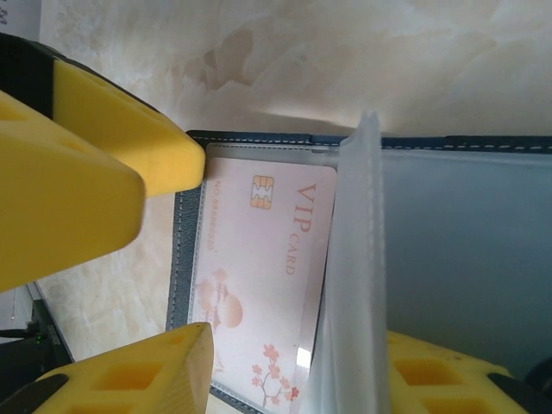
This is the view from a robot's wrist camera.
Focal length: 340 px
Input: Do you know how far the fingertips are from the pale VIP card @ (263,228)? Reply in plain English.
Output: The separation between the fingertips and the pale VIP card @ (263,228) measures 1.6 in.
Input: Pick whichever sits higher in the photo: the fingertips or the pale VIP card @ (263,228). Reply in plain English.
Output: In the photo, the pale VIP card @ (263,228) appears higher than the fingertips.
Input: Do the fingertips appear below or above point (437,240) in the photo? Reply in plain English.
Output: In the photo, the fingertips are below point (437,240).
